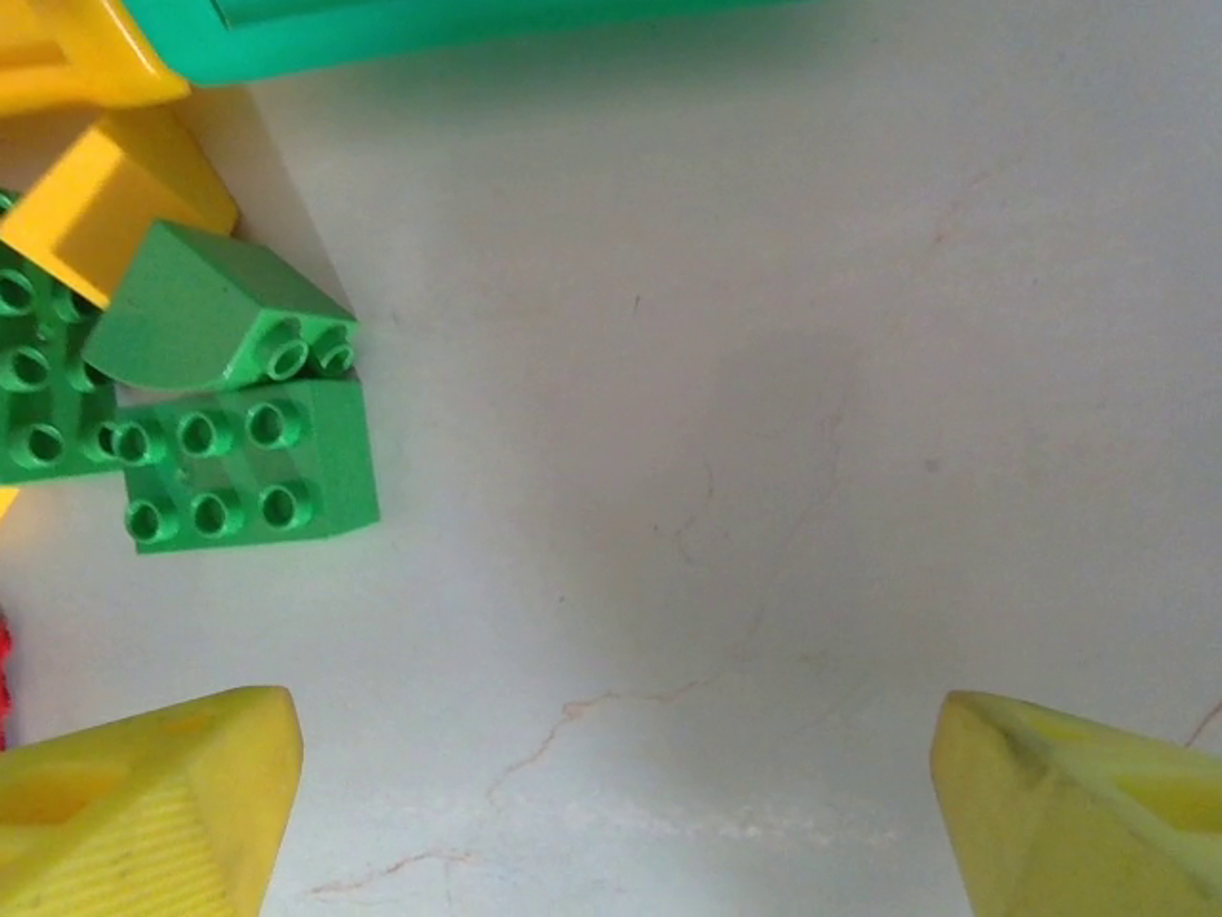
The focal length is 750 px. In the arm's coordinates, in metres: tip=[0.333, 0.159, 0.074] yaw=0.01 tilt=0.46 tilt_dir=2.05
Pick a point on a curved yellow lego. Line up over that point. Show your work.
Curved yellow lego: pixel (69, 52)
Going straight down, the gripper lands at: (680, 606)
Offset right in the image ≈ -0.103 m
Offset up in the image ≈ 0.101 m
Image right, in the arm's axes = (cos(yaw), sin(yaw)) = (cos(0.01), sin(0.01)) = (1.000, 0.010)
Image up, in the arm's axes = (-sin(yaw), cos(yaw)) = (-0.010, 1.000)
Move = offset right × image right + offset up × image up = -0.103 × (1.000, 0.010) + 0.101 × (-0.010, 1.000) = (-0.104, 0.100) m
New position = tip + move = (0.333, 0.159) + (-0.104, 0.100) = (0.229, 0.259) m
Length of the move = √((-0.104)² + 0.100²) = 0.144 m
Lined up already (within 0.02 m)? 0.144 ≥ 0.02, so no
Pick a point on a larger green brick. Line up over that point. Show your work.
Larger green brick: pixel (58, 402)
Going straight down, the gripper lands at: (680, 606)
Offset right in the image ≈ -0.135 m
Offset up in the image ≈ 0.040 m
Image right, in the arm's axes = (cos(yaw), sin(yaw)) = (cos(0.01), sin(0.01)) = (1.000, 0.010)
Image up, in the arm's axes = (-sin(yaw), cos(yaw)) = (-0.010, 1.000)
Move = offset right × image right + offset up × image up = -0.135 × (1.000, 0.010) + 0.040 × (-0.010, 1.000) = (-0.135, 0.039) m
New position = tip + move = (0.333, 0.159) + (-0.135, 0.039) = (0.198, 0.198) m
Length of the move = √((-0.135)² + 0.039²) = 0.141 m
Lined up already (within 0.02 m)? 0.141 ≥ 0.02, so no
